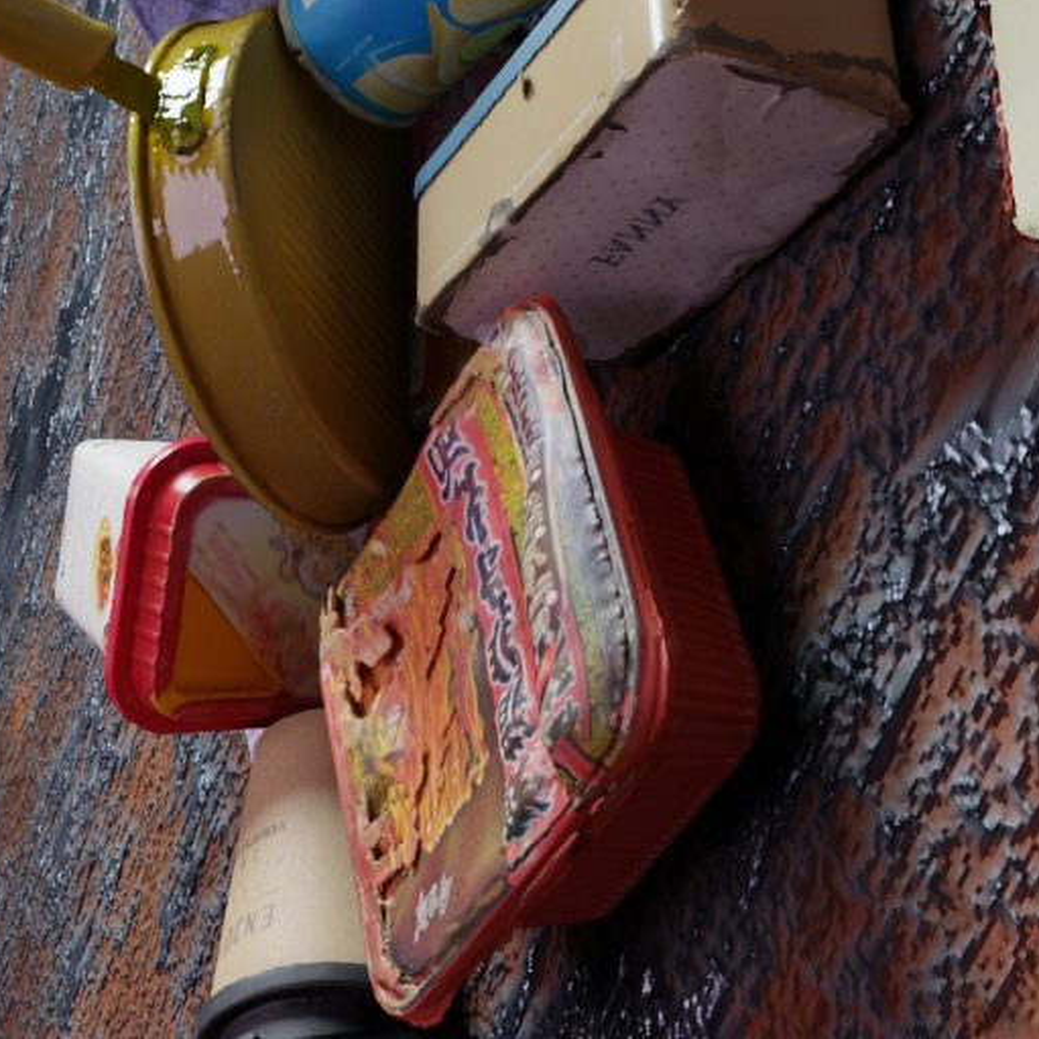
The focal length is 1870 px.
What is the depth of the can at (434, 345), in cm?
69.2
